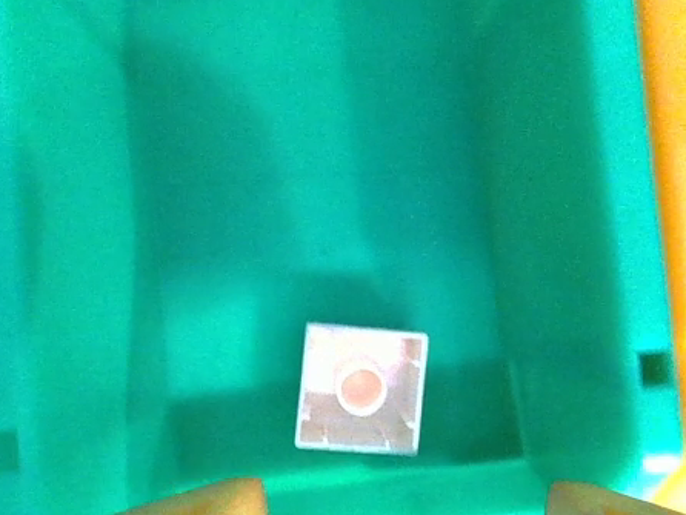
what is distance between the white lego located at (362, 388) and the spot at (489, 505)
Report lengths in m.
~0.042 m
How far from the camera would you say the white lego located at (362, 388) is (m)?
The depth is 0.153 m.
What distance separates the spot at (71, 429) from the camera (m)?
The depth is 0.114 m.
